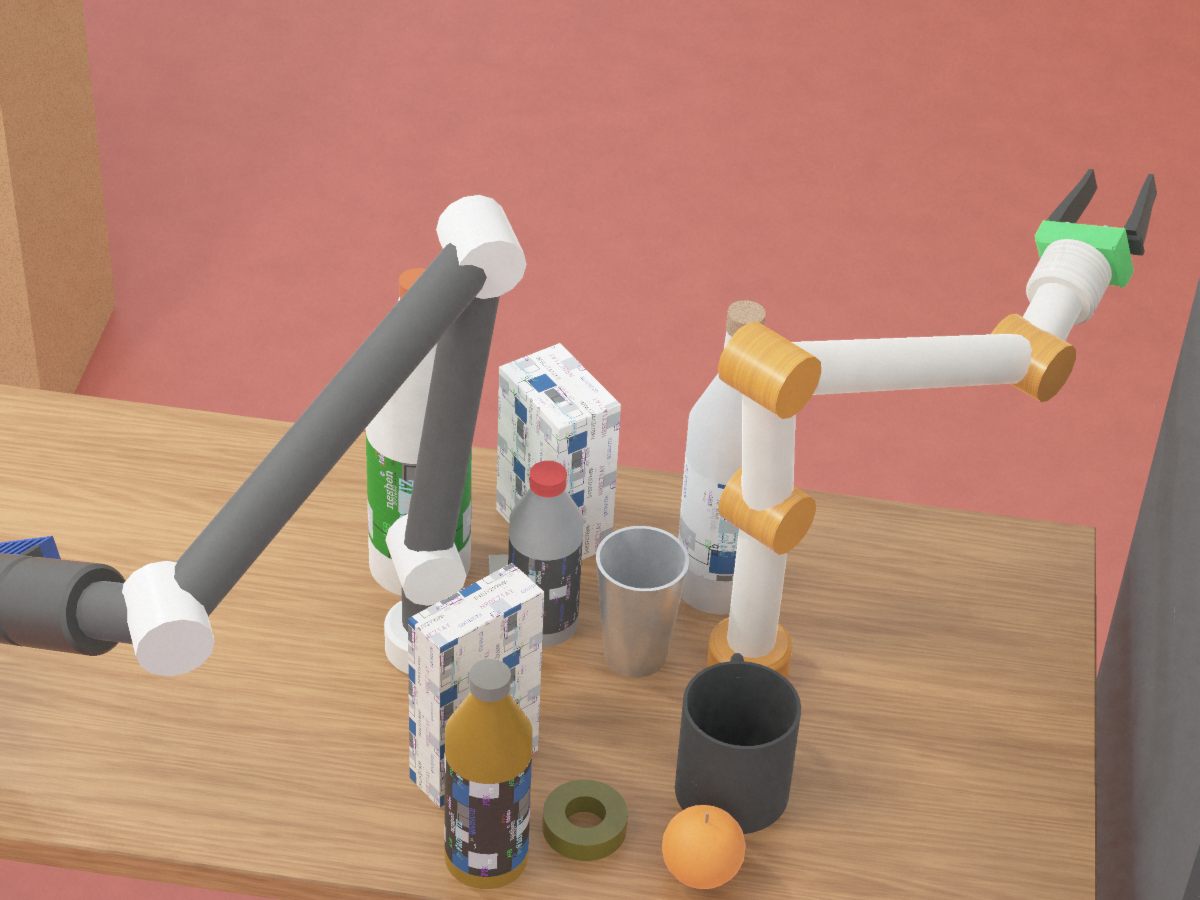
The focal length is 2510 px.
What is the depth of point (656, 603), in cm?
201.8
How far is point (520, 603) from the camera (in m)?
1.89
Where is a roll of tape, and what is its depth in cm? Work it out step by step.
Location: (579, 837)
Opposite edges: (543, 820), (627, 820)
Apparent size = 627 - 543 = 84 px
Physical size: about 6.5 cm
Depth = focal length * physical size / apparent size = 2510 * 6.5 / 84 = 194.2 cm
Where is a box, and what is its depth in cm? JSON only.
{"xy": [450, 656], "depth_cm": 186.7}
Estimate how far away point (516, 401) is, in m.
2.12
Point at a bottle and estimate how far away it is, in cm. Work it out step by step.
Location: (550, 547)
Opposite edges: (508, 552), (581, 554)
Apparent size = sqrt((581 - 508)^2 + (554 - 552)^2) = 73 px
Physical size: about 6.0 cm
Depth = focal length * physical size / apparent size = 2510 * 6.0 / 73 = 206.3 cm
